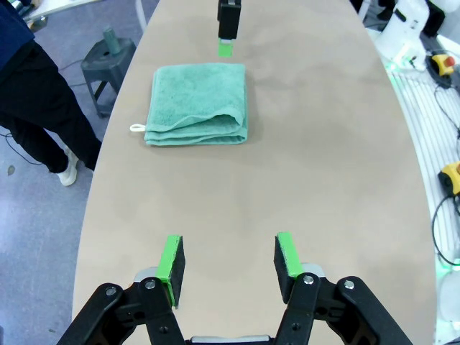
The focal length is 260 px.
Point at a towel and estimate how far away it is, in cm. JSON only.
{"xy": [198, 102], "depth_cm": 44.4}
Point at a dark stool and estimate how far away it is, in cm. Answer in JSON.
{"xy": [108, 60], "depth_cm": 115.9}
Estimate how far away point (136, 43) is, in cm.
181.9
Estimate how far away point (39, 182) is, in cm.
134.6
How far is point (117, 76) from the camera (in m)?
1.191
